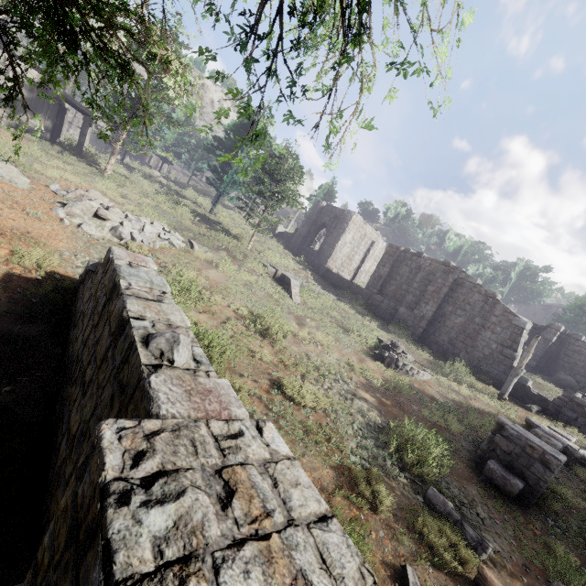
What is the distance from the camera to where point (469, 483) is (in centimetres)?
757

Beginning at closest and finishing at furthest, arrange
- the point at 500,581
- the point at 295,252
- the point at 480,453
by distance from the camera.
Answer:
the point at 500,581 → the point at 480,453 → the point at 295,252

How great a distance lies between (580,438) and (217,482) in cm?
1883

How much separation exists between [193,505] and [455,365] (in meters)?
18.8

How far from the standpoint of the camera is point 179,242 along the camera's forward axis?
46.9 feet

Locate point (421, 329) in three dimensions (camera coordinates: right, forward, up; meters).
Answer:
(9.06, 20.64, -2.55)

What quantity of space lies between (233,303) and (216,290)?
886mm

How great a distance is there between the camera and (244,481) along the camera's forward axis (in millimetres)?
1788

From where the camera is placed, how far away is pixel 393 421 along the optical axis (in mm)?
9266

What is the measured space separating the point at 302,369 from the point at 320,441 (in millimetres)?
3045

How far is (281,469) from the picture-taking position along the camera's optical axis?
203 cm

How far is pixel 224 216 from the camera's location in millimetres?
29484

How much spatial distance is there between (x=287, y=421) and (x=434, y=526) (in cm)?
349

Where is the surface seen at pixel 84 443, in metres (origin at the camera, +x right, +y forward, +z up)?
(-2.17, 3.05, -1.57)

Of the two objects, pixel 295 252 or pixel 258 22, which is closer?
pixel 258 22

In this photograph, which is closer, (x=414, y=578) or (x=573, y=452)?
(x=414, y=578)

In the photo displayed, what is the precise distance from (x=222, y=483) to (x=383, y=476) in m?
6.45

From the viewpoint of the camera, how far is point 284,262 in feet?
75.9

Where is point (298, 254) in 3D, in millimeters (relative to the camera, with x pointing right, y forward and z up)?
(542, 31547, 4190)

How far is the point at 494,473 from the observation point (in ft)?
25.3

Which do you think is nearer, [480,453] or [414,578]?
[414,578]

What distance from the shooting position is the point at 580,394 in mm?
14961

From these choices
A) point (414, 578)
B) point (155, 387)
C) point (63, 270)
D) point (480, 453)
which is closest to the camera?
point (155, 387)
